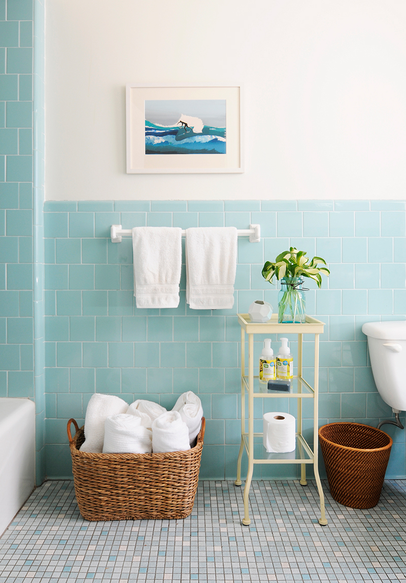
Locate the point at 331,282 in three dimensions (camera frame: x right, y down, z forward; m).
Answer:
(0.60, -0.04, 1.81)

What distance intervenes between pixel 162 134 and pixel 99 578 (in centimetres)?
171

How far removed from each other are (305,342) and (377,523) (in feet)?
2.49

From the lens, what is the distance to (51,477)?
1.83m

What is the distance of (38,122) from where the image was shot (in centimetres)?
173

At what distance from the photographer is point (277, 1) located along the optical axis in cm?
176

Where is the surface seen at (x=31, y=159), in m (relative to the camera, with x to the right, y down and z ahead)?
(-0.75, -0.58, 1.72)

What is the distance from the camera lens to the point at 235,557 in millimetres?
1331

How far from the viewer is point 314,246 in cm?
181

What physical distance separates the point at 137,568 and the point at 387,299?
1482 mm

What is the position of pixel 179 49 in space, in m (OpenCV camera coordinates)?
(-0.10, -1.09, 1.76)

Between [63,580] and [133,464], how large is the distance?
393mm

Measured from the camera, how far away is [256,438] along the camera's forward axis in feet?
6.02

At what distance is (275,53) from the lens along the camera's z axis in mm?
1773

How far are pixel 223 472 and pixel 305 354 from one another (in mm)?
672

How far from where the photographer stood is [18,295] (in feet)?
5.69

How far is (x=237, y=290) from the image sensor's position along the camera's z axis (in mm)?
1800

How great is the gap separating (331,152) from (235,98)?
0.50 metres
